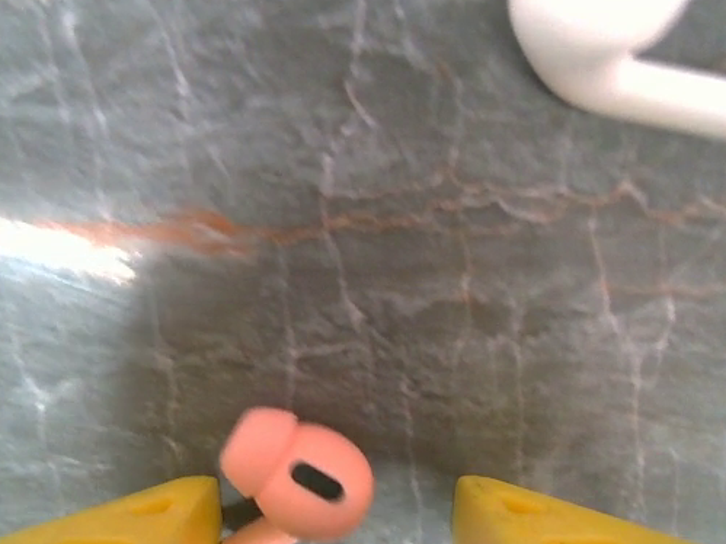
| viewer distance to the loose pink earbud at (297, 483) | 7.9 cm. |
| viewer distance to the spot at pixel (237, 249) | 7.5 cm. |
| viewer distance to the white earbud at (621, 34) | 5.4 cm. |
| viewer distance to the spot at pixel (301, 472) | 7.9 cm. |
| viewer distance to the spot at pixel (460, 160) | 7.1 cm. |
| viewer distance to the spot at pixel (229, 307) | 7.8 cm. |
